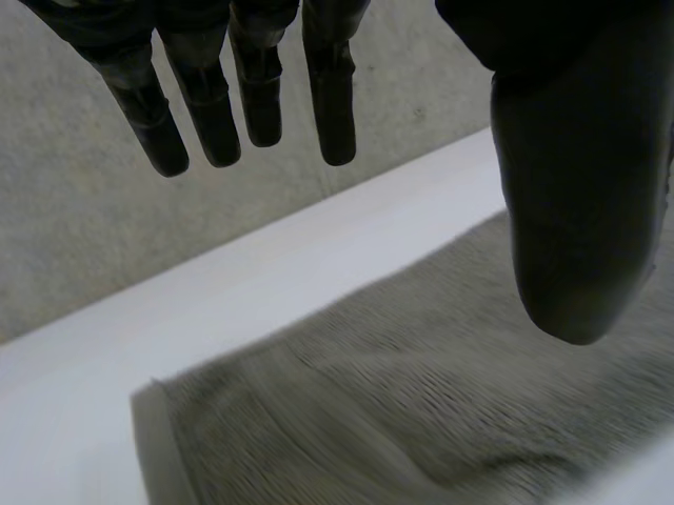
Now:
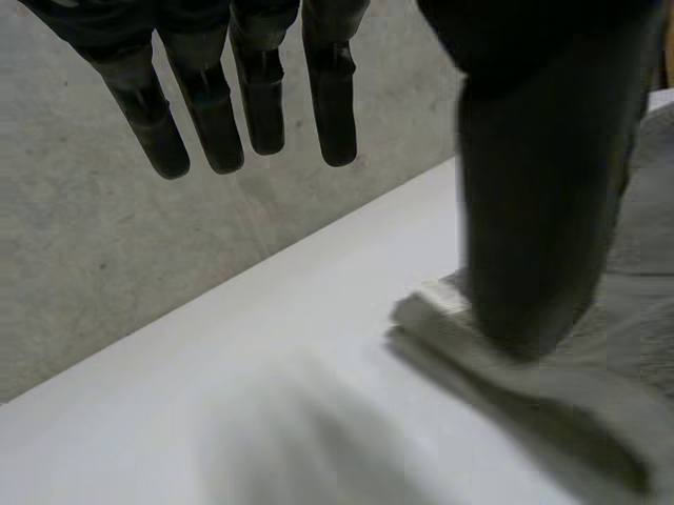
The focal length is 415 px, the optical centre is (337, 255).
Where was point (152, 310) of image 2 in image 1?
[219, 236]
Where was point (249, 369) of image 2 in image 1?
[341, 286]
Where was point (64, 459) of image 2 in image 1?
[168, 351]
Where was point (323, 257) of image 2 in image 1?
[391, 198]
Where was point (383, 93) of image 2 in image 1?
[452, 46]
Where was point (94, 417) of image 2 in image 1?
[185, 320]
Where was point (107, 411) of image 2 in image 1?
[199, 316]
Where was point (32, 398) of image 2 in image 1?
[111, 304]
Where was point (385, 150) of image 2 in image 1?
[447, 105]
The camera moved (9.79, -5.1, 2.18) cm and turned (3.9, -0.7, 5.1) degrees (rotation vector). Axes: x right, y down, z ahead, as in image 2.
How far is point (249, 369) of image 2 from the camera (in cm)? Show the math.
Match in image 1: (341, 286)
Lens distortion: small
Without the rotation = (341, 286) rotated by (-3.9, 0.7, -5.1) degrees = (350, 314)
Disparity in x = 350 - 249 = 101 px
Pixels from centre = 350 - 337 = 13 px
Depth = (focal length · move right - pixels from centre · move ahead) / disparity = (415 · 9.79 - 13 · 2.18) / 101 = (4062.85 - 28.34) / 101 = 4034.51 / 101 = 39.9 cm
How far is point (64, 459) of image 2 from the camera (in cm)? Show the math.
Match in image 1: (168, 351)
Lens distortion: small
Without the rotation = (168, 351) rotated by (-3.9, 0.7, -5.1) degrees = (181, 395)
Disparity in x = 181 - 64 = 117 px
Pixels from centre = 181 - 337 = -156 px
Depth = (focal length · move right - pixels from centre · move ahead) / disparity = (415 · 9.79 - (-156) · 2.18) / 117 = (4062.85 - (-340.08)) / 117 = 4402.93 / 117 = 37.6 cm
